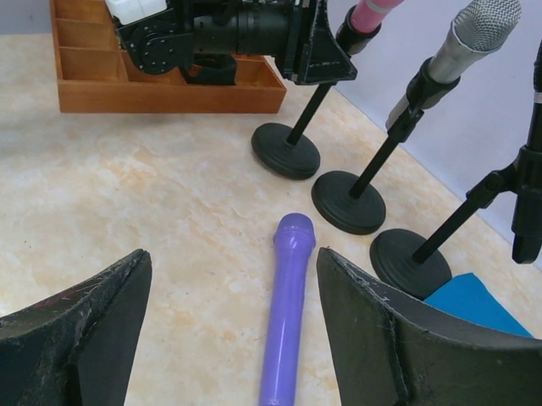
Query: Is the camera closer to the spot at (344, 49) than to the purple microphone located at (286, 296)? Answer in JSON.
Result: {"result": false}
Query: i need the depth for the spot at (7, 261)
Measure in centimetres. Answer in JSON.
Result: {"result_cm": 32.9}
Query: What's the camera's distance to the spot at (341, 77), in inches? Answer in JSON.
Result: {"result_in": 18.3}
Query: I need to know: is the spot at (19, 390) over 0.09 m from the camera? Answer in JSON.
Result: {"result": false}
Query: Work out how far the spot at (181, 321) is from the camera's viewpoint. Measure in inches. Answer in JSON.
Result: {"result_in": 13.8}
